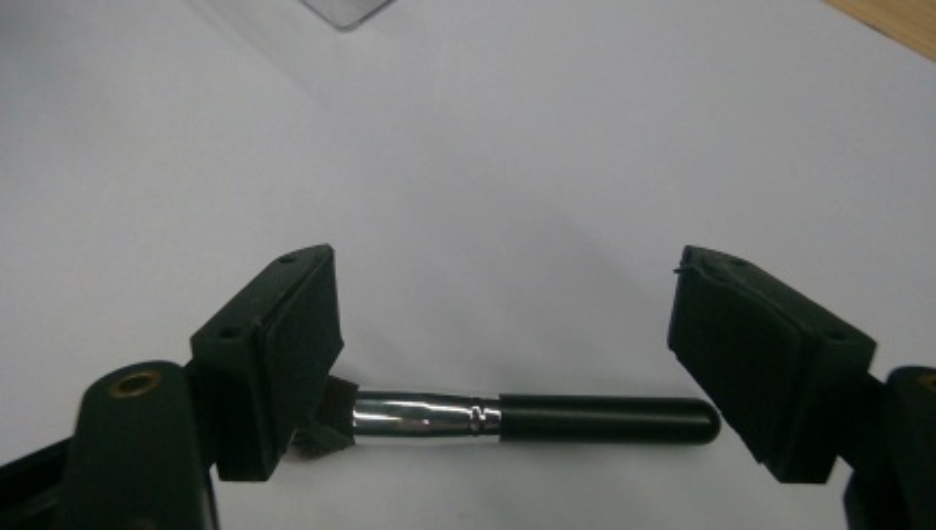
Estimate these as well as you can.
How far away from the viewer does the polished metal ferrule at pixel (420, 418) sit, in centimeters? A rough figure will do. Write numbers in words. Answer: seventeen centimetres
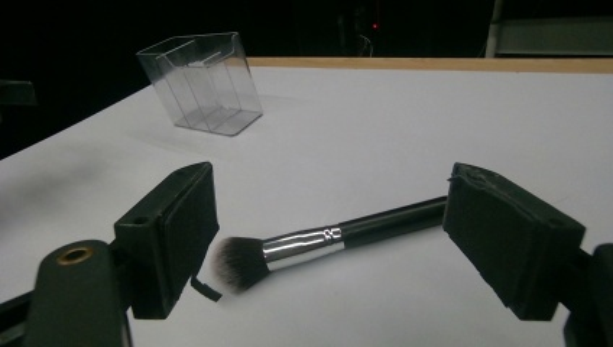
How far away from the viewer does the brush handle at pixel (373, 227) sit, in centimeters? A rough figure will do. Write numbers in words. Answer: twenty centimetres
